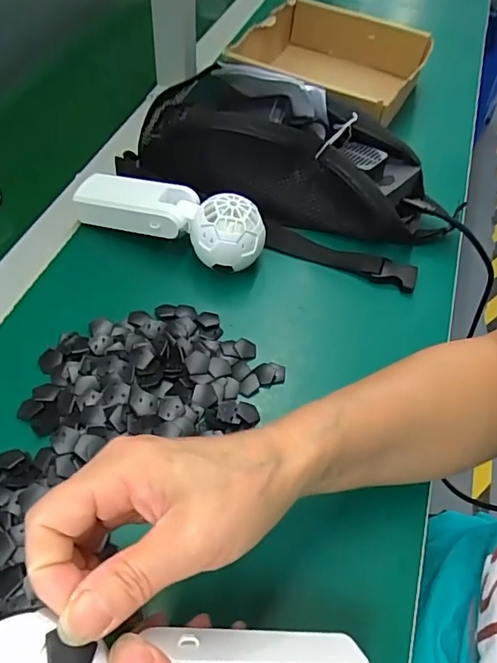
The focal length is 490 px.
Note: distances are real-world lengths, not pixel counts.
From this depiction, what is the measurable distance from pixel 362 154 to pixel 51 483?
1.248 feet

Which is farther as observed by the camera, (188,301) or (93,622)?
(188,301)

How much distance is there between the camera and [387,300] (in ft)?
1.45

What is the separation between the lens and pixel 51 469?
0.31 meters

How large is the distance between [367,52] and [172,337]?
0.57 metres

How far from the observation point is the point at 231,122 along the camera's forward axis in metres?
0.45

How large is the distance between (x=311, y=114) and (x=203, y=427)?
12.20 inches

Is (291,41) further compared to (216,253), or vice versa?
(291,41)

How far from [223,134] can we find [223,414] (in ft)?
0.85

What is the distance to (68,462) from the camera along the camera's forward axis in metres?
0.31

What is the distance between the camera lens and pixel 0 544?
0.897 ft

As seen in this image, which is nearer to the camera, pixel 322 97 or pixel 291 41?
pixel 322 97

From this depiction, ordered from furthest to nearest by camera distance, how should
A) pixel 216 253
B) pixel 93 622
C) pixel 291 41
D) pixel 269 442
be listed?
pixel 291 41, pixel 216 253, pixel 269 442, pixel 93 622

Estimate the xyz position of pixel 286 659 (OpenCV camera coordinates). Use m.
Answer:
(0.016, 0.140, 0.193)

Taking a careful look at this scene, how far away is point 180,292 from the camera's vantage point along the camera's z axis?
0.42 meters

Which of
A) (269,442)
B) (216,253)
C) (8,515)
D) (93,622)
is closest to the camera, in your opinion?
(93,622)

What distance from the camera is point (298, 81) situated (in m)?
0.45

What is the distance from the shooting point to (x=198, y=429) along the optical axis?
1.120ft

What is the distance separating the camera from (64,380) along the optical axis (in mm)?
353

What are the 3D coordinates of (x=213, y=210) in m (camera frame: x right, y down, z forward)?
(-0.029, -0.096, 0.410)

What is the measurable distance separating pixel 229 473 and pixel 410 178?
369mm

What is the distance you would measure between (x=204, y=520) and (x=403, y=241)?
1.239 ft

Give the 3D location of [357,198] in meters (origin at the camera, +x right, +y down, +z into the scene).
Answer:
(0.097, -0.115, 0.449)
